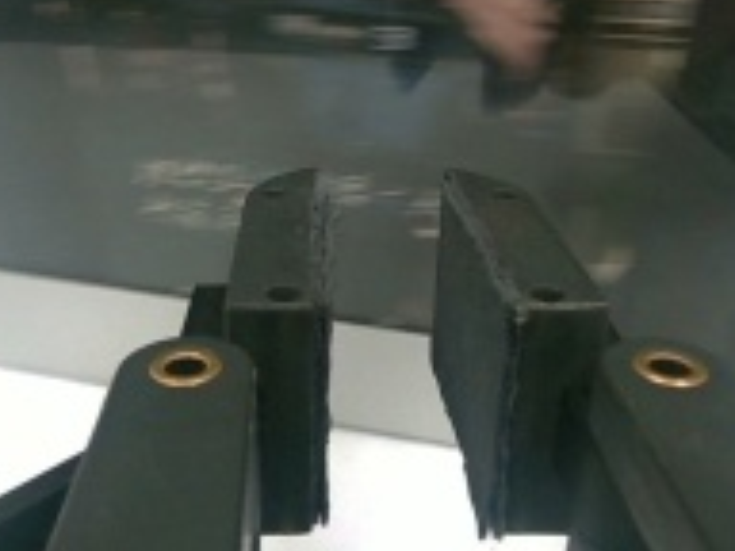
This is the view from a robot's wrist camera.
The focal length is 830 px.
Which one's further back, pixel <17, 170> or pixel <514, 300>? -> pixel <17, 170>
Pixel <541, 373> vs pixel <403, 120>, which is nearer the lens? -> pixel <541, 373>
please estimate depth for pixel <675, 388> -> 7.5 centimeters
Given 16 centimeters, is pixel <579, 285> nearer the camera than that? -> yes
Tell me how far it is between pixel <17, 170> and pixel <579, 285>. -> 11.8 centimeters
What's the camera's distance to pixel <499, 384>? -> 8.5 centimeters
